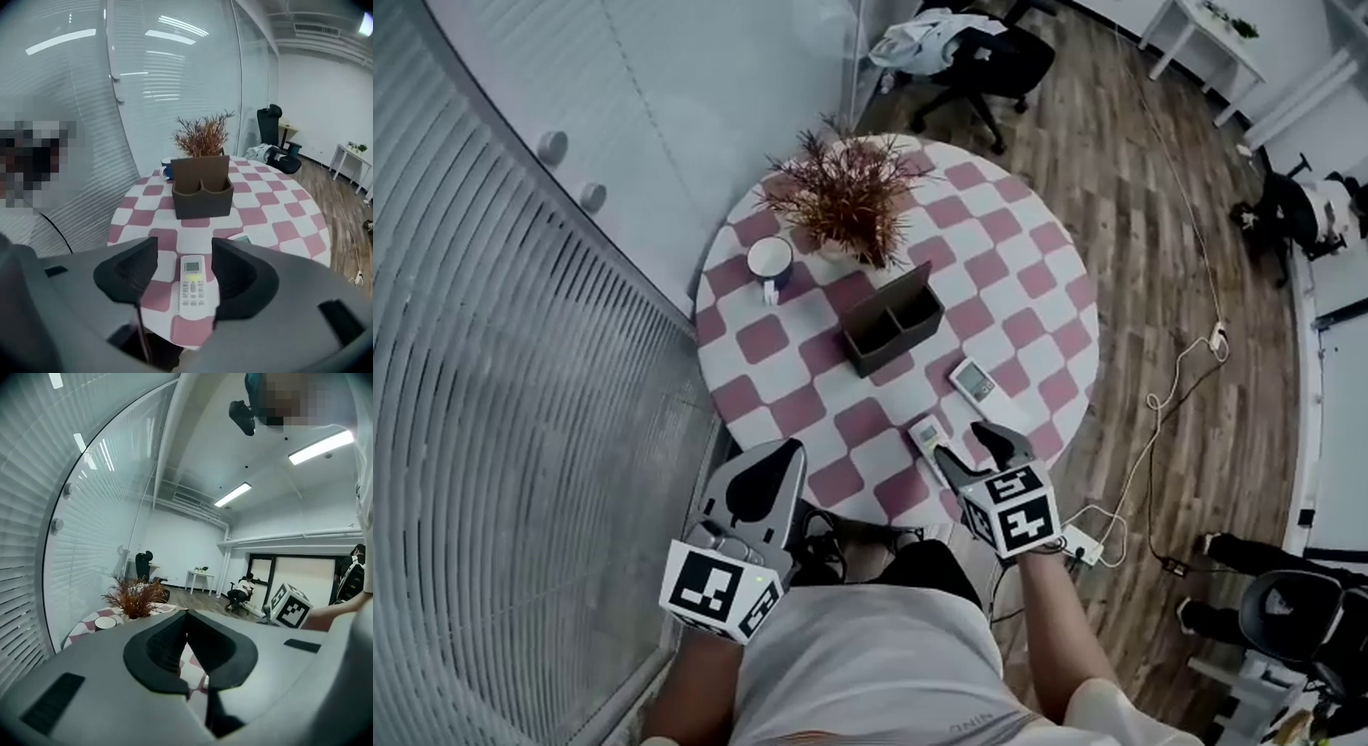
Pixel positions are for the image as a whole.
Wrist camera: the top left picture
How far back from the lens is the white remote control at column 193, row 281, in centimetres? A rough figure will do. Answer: approx. 18 centimetres
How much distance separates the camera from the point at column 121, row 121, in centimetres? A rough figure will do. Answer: approx. 38 centimetres
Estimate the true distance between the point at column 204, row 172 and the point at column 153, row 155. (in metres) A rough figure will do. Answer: approx. 0.40 metres
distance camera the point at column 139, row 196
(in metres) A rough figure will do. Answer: approx. 0.42 metres
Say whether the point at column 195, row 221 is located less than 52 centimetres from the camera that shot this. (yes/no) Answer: yes
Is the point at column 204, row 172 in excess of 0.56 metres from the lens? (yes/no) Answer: no
